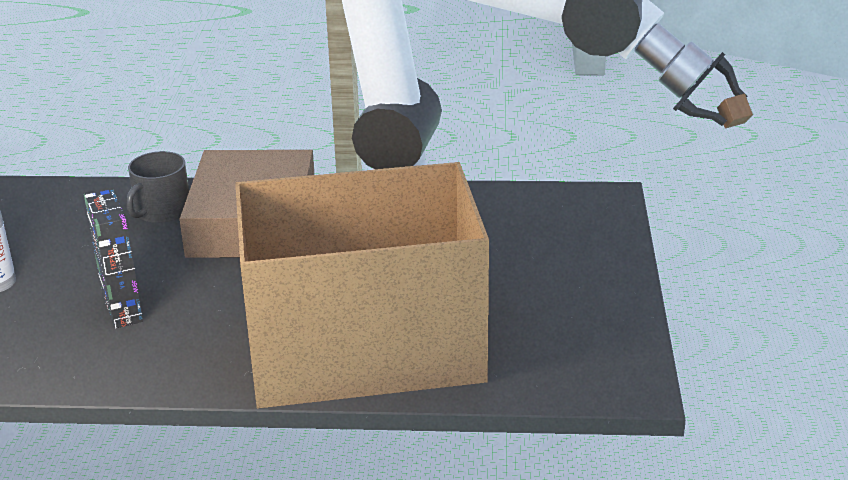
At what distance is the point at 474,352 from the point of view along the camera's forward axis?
163.0 centimetres

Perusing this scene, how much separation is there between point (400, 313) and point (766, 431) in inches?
51.58

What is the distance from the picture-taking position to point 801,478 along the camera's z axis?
8.206 ft

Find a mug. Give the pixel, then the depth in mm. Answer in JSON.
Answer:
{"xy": [157, 186], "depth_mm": 1980}

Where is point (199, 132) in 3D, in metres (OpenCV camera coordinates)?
(-0.671, -0.321, 3.802)

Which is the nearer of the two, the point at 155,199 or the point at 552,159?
the point at 155,199

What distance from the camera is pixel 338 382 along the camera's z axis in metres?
1.621

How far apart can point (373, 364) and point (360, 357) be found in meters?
0.021

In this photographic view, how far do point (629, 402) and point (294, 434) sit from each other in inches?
45.91

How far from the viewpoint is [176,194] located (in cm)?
200.3

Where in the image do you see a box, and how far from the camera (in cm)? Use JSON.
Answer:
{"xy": [113, 257], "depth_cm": 171.8}

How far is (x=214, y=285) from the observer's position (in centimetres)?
186.2

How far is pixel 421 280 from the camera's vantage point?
5.112 ft

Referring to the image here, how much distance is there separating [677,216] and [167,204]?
67.66 inches

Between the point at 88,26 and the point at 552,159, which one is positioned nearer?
the point at 552,159

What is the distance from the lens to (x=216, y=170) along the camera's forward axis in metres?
2.011

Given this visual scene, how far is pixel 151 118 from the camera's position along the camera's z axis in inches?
153.03

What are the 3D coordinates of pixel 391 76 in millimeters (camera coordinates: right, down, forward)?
(-46, -234, 1819)

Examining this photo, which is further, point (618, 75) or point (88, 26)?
point (88, 26)
